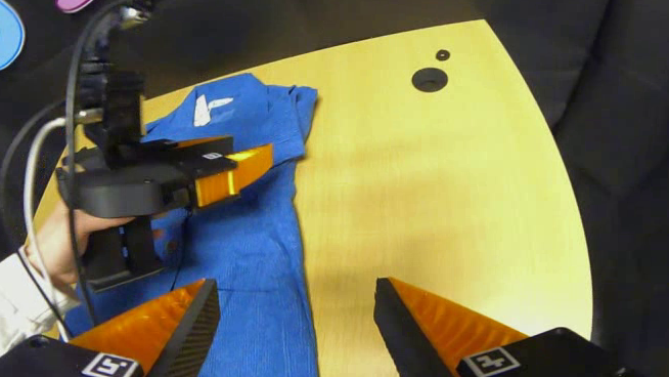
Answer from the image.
The garment at [266, 281]: more than 26 centimetres from the lens or not? Yes
Does the camera see pixel [362, 96] from a shorter distance than pixel [525, 209]? No
Say whether pixel [291, 44] is located less than 100 centimetres from the camera that shot this. Yes
What's the z-distance of pixel [440, 5] from the camera? No need to be exact. Spell it out. Forty-six centimetres
